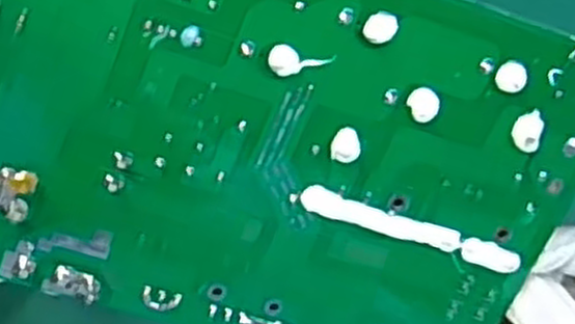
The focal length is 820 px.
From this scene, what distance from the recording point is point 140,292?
0.28 metres

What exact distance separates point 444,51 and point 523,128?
0.124 ft

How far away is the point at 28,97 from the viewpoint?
0.24 meters

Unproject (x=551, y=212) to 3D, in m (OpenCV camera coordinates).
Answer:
(0.087, 0.016, 0.285)

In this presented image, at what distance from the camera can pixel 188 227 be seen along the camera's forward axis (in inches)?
10.58

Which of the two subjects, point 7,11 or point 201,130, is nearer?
point 7,11

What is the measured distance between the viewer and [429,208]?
0.916 feet

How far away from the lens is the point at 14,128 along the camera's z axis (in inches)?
9.60

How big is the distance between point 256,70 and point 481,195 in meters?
0.09

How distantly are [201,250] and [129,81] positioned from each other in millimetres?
64

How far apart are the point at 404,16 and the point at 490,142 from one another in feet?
0.17

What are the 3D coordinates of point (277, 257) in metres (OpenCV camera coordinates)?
(-0.004, 0.032, 0.279)

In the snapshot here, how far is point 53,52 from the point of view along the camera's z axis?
23.5 centimetres

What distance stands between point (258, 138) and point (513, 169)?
3.36 inches

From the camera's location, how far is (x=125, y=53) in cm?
23.9

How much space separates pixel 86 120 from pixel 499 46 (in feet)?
0.42

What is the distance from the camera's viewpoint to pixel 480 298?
29.8cm

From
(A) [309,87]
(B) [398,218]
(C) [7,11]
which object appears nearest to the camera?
(C) [7,11]

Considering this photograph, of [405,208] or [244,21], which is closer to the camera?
[244,21]

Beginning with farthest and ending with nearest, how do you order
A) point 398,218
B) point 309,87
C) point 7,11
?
point 398,218, point 309,87, point 7,11

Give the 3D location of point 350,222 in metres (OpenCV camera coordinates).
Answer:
(0.020, 0.020, 0.277)

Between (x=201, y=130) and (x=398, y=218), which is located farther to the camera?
(x=398, y=218)

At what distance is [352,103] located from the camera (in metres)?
0.26
